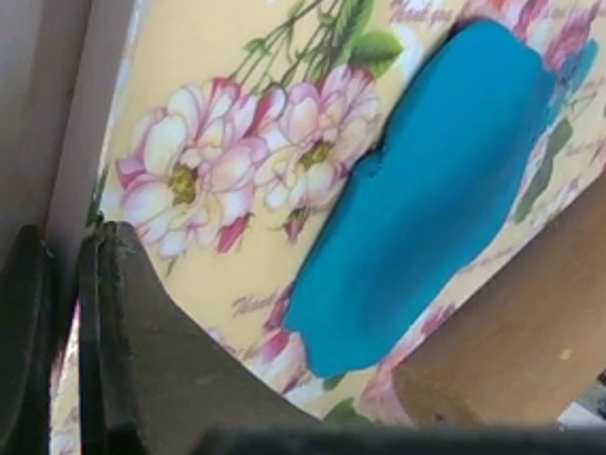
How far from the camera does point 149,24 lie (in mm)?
140

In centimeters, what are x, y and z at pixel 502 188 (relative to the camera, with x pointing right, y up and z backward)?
(5.4, 1.2, -27.8)

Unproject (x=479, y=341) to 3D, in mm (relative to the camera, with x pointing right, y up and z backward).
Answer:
(36, -24, -218)

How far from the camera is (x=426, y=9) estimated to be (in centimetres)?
20.3

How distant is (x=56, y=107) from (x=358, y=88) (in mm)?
78

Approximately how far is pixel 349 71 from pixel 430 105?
0.112 ft

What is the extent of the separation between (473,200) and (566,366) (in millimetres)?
58

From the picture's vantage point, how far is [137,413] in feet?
0.248

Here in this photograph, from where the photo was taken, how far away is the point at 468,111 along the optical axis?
0.776 ft

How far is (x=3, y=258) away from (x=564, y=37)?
0.592 feet

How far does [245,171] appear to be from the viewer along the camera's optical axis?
17.9 centimetres

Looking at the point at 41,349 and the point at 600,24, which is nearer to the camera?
the point at 41,349

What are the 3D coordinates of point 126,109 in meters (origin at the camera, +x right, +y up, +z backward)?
(-0.028, 0.019, -0.145)

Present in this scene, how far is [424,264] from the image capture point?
0.858 feet

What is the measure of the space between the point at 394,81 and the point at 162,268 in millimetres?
69

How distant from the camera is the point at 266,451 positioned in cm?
3.5

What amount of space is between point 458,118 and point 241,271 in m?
0.071

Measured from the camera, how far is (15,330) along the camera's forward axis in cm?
9.6

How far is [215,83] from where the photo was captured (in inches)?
6.28
